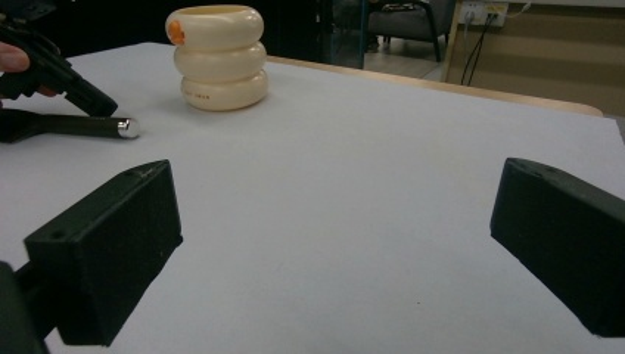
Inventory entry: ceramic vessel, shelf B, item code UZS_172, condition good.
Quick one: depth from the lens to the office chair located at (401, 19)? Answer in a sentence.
From the viewpoint of this photo, the office chair located at (401, 19) is 299.8cm away.
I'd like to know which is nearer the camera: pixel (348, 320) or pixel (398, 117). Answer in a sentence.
From the camera's viewpoint, the closer of pixel (348, 320) and pixel (398, 117) is pixel (348, 320).
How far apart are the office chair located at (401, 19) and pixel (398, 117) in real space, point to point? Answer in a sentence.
The estimated distance from pixel (398, 117) to the office chair located at (401, 19) is 309.9cm.
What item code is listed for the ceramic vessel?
The item code listed for the ceramic vessel is UZS_172.
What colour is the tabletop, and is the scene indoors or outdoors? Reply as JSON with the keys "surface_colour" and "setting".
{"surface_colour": "white", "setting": "indoors"}
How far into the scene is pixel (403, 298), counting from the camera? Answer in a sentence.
The estimated depth of pixel (403, 298) from the camera is 15.8cm.
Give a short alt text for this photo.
Cream ringed pot on a white table
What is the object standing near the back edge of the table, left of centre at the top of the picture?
It is a cream-coloured pot or cup shaped like a stack of three rounded rings.
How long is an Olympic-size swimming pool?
An Olympic-size swimming pool is 50 metres long.
